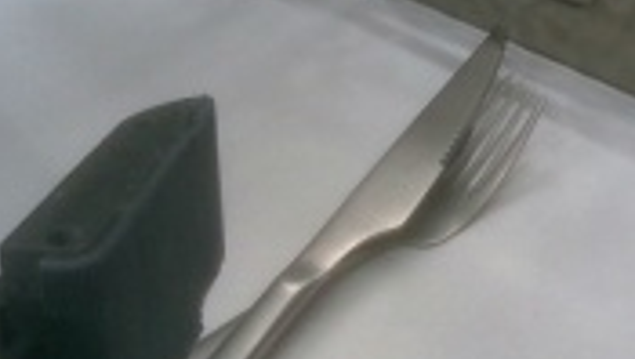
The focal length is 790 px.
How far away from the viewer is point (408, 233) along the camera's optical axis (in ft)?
0.782

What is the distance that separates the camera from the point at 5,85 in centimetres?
35.5

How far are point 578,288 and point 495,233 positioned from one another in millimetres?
31

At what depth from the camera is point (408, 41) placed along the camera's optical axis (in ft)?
1.030

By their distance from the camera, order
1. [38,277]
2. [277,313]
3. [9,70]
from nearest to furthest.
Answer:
[38,277]
[277,313]
[9,70]

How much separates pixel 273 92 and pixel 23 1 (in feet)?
0.557

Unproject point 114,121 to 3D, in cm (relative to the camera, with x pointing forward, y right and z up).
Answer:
(32.0, -7.9, 2.4)

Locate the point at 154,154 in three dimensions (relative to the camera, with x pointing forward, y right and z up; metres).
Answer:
(0.085, -0.017, 0.003)

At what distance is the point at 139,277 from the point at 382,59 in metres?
0.242

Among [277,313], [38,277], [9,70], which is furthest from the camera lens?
[9,70]

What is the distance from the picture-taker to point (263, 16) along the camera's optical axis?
350 millimetres

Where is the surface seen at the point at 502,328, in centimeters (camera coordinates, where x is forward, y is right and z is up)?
(21.5, 5.1, -4.0)

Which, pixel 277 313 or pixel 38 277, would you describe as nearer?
pixel 38 277

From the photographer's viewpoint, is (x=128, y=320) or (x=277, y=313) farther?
(x=277, y=313)

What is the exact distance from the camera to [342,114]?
0.955 feet

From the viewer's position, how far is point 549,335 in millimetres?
210

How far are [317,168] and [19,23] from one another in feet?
0.643

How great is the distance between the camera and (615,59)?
0.837ft

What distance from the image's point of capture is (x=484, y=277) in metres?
0.228

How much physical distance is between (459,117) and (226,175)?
0.085m

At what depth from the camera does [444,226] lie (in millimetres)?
243

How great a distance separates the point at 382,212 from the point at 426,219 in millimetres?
17
